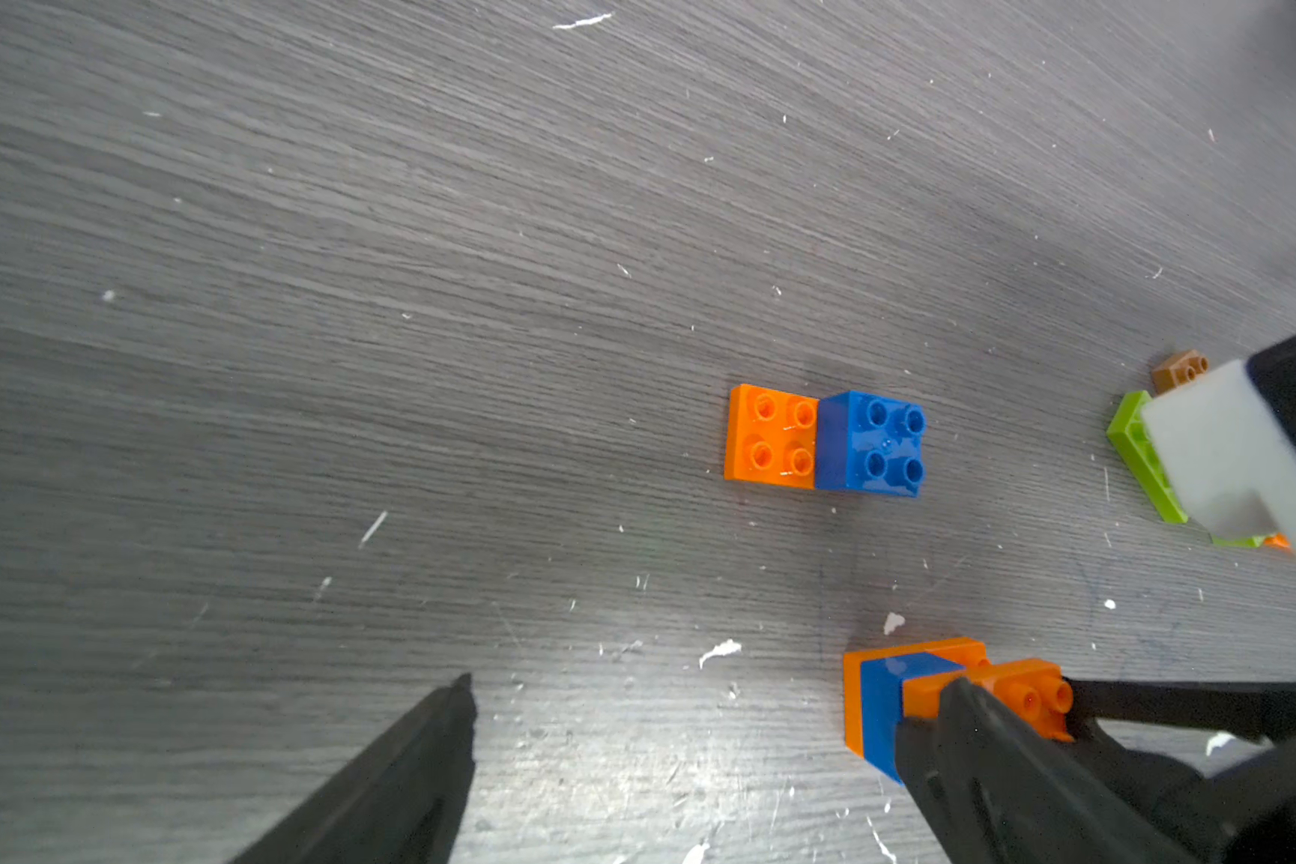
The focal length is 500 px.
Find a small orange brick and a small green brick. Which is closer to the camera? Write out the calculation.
Small orange brick: at (771, 420), depth ≈ 18.2 cm
Small green brick: at (1127, 432), depth ≈ 26.0 cm
Compare the depths: 18.2 < 26.0
Answer: small orange brick
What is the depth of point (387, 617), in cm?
13.9
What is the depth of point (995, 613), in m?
0.224
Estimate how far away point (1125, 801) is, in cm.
9.6
